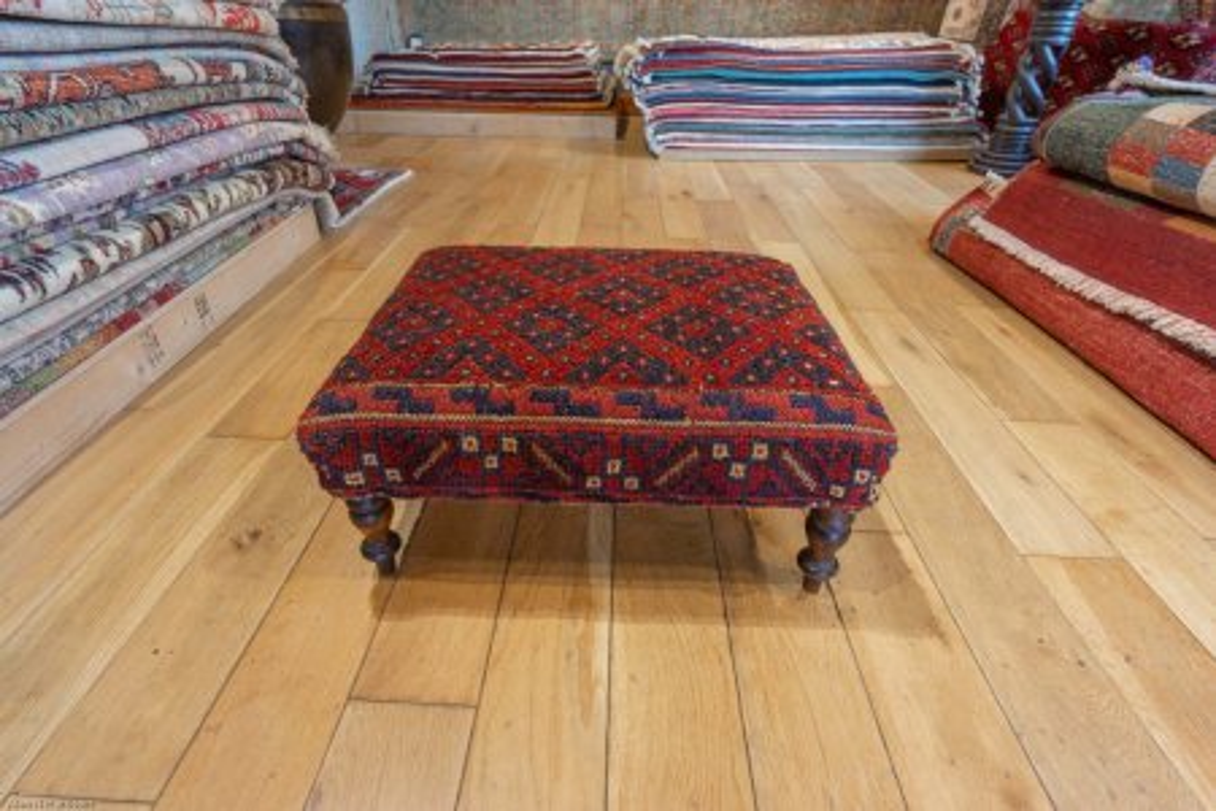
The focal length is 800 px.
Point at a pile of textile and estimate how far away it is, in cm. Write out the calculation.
Position in the image: (806, 95)
Endpoints: (628, 85), (974, 98)
Span in pixels = sqrt((974 - 628)**2 + (98 - 85)**2) = 346 px
Physical span ~ 97.0 cm
Distance from the camera = focal length * physical span / span in pixels = 800 * 97.0 / 346 = 224.3 cm
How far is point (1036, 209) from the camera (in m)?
1.304
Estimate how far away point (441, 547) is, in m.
0.797
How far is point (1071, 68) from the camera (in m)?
1.905
